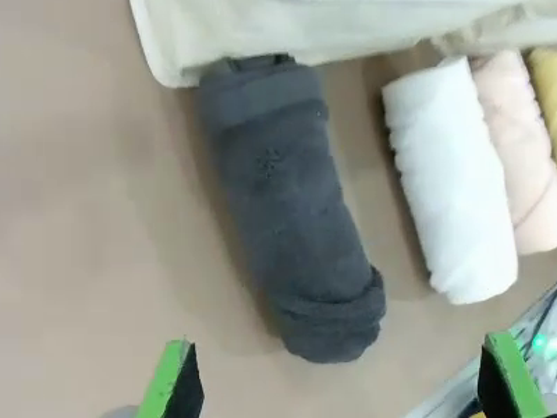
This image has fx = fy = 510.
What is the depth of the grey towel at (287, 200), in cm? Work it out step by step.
True span ≈ 20.2 cm
Opposite edges: (244, 59), (338, 362)
Span in the image = √((338 - 244)² + (362 - 59)²) = 317 px
Distance = focal length · true span / span in the image = 510 · 20.2 / 317 = 32.5 cm
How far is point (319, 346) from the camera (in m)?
0.314
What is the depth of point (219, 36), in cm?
26.5
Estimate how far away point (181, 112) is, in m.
0.324
